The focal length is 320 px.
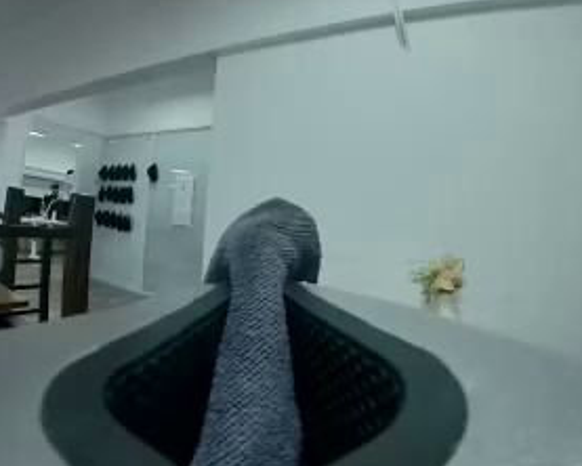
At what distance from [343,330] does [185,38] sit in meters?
2.004

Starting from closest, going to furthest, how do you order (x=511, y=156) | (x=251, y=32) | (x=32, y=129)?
(x=511, y=156) < (x=251, y=32) < (x=32, y=129)

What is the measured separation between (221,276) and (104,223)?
5.405 meters

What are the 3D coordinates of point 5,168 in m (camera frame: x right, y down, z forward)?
(-3.810, -0.597, 3.274)

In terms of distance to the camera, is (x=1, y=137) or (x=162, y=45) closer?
(x=162, y=45)

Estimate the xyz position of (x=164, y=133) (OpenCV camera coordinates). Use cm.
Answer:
(-178.7, -134.6, 410.1)

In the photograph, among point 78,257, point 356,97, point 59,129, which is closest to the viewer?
point 356,97

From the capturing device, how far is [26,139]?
11.256ft

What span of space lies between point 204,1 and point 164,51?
41.3 centimetres

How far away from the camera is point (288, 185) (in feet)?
4.747

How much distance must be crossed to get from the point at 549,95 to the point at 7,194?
4.336 metres

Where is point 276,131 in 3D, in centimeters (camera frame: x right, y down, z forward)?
(-6.7, -47.9, 145.3)

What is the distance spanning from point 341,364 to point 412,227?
1.278m

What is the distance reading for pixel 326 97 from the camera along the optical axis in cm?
135.6

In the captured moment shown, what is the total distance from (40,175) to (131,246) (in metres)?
1.769

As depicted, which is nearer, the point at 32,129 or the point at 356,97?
the point at 356,97

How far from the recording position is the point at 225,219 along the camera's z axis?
61.96 inches

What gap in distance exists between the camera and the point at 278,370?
0.095m

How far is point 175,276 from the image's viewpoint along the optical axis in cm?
413.9

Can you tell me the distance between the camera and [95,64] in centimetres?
190.6

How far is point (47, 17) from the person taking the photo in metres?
2.260

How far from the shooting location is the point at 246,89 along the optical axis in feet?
4.925

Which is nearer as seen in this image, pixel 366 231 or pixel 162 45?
pixel 366 231
